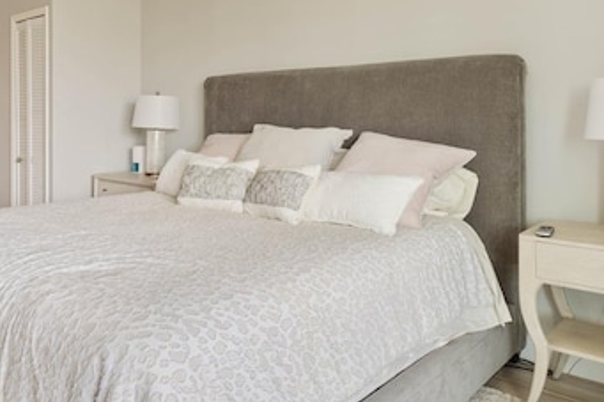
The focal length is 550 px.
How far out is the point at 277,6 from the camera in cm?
359

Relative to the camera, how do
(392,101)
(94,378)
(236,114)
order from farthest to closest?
(236,114) → (392,101) → (94,378)

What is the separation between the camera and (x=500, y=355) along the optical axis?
2704 mm

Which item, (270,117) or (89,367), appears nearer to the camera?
(89,367)

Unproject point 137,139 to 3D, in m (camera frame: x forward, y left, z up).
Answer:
(4.41, 1.38, 0.51)

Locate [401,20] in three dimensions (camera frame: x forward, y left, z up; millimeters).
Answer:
(3136, -540, 1018)

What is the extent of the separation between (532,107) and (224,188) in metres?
1.55

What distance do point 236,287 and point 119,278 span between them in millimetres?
344

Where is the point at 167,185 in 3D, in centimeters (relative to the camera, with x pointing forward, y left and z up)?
(321, 81, 10)

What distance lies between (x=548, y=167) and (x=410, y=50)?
91cm

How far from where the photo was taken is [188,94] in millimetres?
4109

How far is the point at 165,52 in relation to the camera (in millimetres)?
4195

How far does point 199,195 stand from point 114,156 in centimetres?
176

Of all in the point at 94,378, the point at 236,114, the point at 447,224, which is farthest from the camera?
the point at 236,114

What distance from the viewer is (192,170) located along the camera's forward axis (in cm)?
295

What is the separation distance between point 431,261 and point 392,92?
116cm

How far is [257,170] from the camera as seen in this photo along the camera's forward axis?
113 inches

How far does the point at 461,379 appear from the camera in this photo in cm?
231

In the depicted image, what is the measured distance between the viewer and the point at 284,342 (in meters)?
1.45

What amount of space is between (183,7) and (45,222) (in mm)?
2431

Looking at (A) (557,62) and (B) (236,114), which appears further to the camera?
(B) (236,114)

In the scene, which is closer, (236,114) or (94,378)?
(94,378)

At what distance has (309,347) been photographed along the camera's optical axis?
59.9 inches
